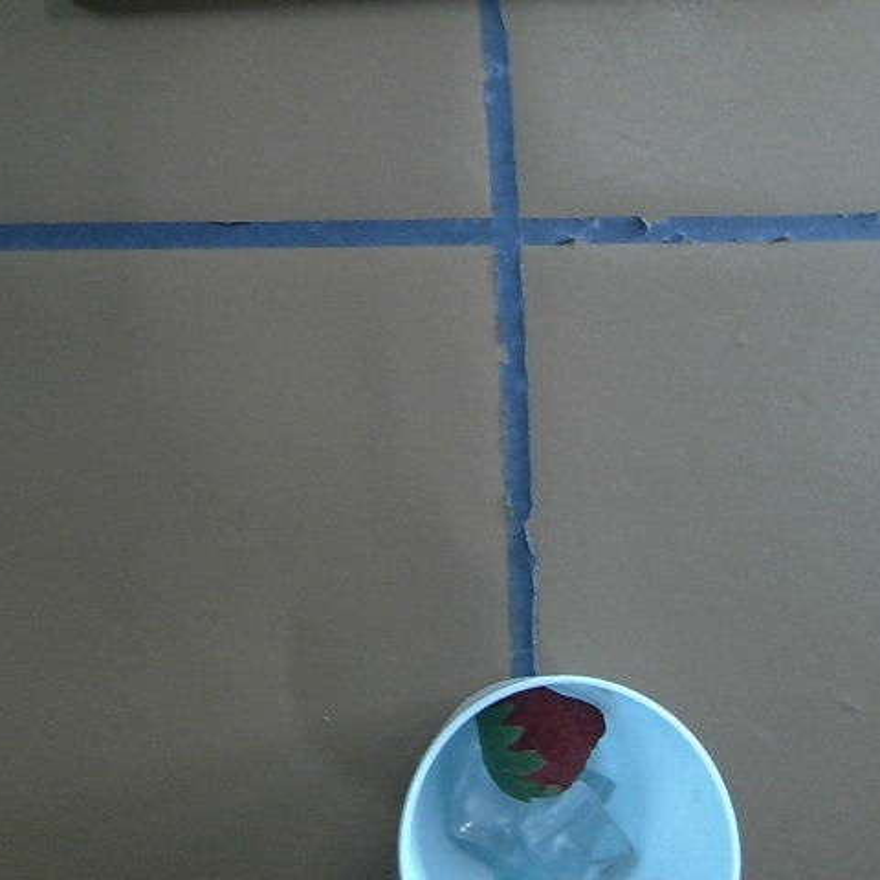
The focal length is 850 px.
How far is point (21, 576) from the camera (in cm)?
27.8
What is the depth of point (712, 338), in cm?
29.8
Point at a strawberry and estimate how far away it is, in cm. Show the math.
Location: (545, 741)
Edges: (482, 753), (604, 730)
Size in pixels = √((604 − 482)² + (753 − 730)²) = 124 px
Physical size ≈ 3.8 cm
Depth = focal length × physical size / size in pixels = 850 × 3.8 / 124 = 26.0 cm
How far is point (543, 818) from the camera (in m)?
0.260
